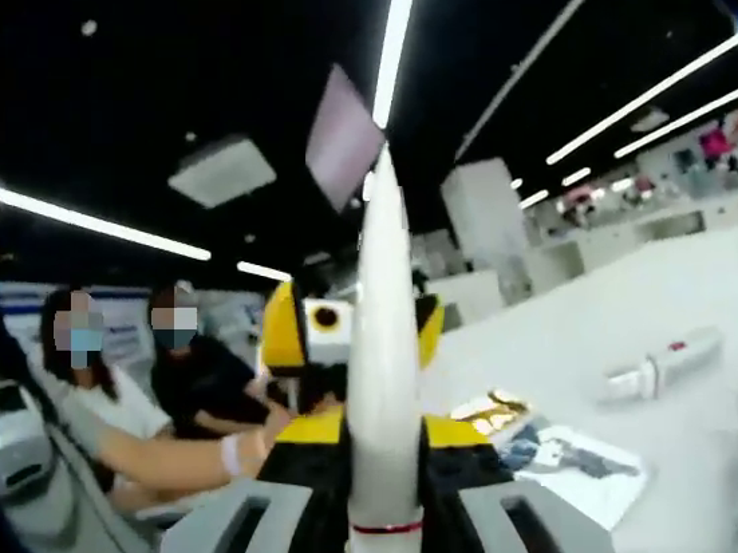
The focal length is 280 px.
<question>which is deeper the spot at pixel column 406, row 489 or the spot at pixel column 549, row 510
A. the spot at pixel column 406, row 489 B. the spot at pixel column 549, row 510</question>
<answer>A. the spot at pixel column 406, row 489</answer>
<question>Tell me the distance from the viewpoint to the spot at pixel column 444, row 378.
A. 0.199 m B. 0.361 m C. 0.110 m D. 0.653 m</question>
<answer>B. 0.361 m</answer>
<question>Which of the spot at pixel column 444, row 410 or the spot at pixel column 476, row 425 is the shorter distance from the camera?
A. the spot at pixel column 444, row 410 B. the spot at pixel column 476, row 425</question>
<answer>B. the spot at pixel column 476, row 425</answer>
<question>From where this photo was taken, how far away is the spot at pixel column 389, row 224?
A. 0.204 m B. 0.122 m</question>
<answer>B. 0.122 m</answer>
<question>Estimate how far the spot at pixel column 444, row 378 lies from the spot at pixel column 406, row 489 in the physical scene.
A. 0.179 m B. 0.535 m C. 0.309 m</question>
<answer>C. 0.309 m</answer>
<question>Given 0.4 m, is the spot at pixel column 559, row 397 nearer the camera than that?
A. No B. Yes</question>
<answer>B. Yes</answer>
